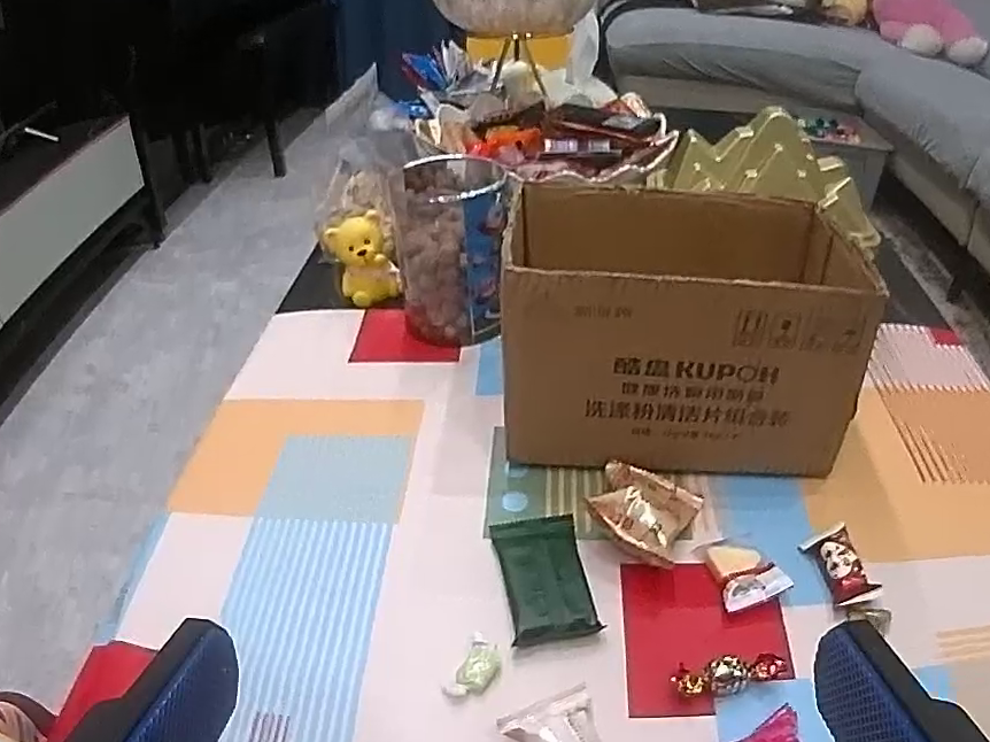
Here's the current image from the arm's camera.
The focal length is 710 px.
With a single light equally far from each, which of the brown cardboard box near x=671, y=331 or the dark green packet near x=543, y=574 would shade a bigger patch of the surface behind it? the brown cardboard box
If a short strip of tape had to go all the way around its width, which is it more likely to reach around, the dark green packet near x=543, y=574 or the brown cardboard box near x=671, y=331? the dark green packet
